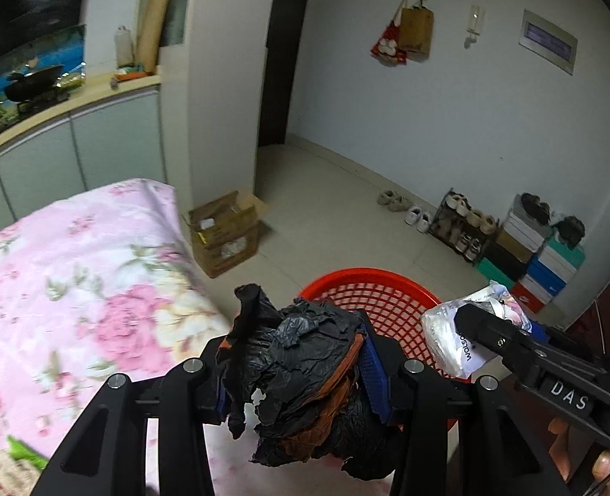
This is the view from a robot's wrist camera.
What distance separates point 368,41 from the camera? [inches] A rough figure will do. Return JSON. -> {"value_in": 55}
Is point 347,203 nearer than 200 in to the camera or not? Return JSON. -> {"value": true}
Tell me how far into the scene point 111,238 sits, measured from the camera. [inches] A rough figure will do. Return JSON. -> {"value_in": 10}
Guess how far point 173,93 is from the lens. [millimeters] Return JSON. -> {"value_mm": 725}
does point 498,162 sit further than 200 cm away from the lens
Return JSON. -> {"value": false}
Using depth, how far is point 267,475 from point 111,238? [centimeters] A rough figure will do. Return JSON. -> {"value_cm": 28}
